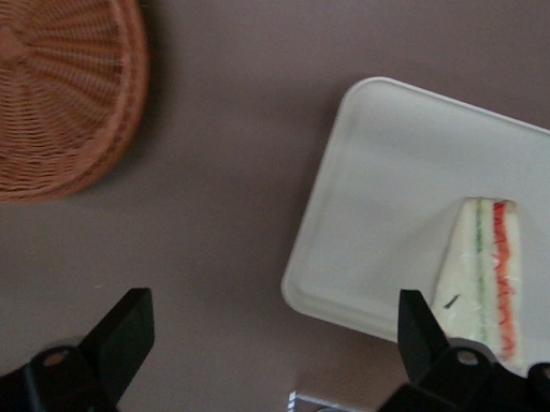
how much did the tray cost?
Can't tell the tray's price from a photo.

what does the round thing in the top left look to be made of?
woven wicker or rattan

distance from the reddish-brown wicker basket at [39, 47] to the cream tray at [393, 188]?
approximately 358 mm

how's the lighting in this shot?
It's fairly dim, with soft shadows around the objects.

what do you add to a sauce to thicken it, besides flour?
cornstarch

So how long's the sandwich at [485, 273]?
approximately 129 mm

